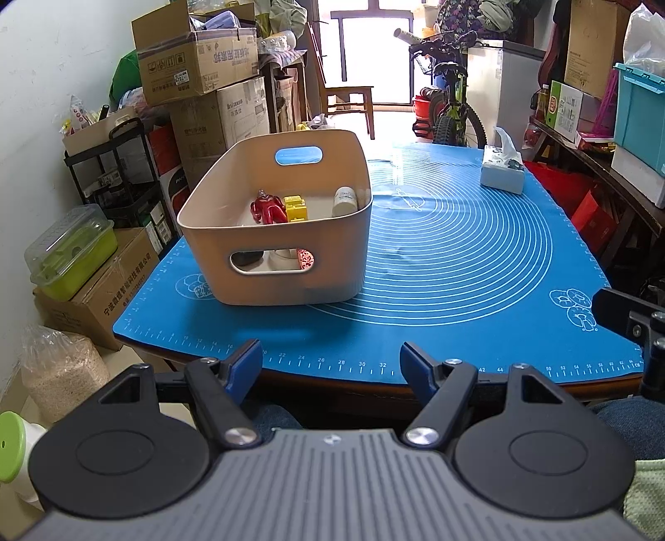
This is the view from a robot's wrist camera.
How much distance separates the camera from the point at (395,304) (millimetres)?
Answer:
about 340 mm
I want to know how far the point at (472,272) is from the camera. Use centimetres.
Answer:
about 37.1 cm
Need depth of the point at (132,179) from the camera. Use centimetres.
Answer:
about 107.1 cm
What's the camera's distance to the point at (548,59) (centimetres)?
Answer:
about 90.1 cm
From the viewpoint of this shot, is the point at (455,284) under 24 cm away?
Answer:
no
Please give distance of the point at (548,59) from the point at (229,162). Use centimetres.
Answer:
about 147.1 cm
